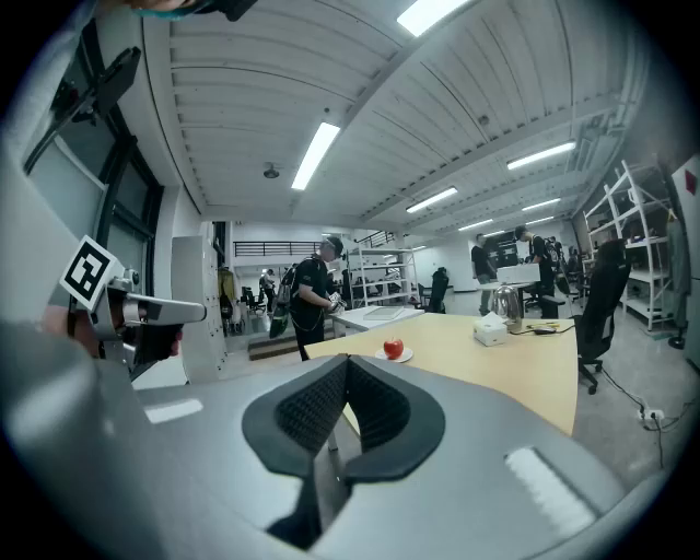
Query: Give the depth of the distant apple located at x=393, y=348 relative to the camera.
Result: 0.58 meters
Query: Give the depth of the spot at pixel x=221, y=201 relative to the camera.
Result: 2.60 meters
Query: Give the depth of the spot at pixel x=384, y=201 relative to the camera.
Result: 3.66 meters
Query: Give the depth of the spot at pixel x=299, y=296 relative to the camera.
Result: 1.52 meters
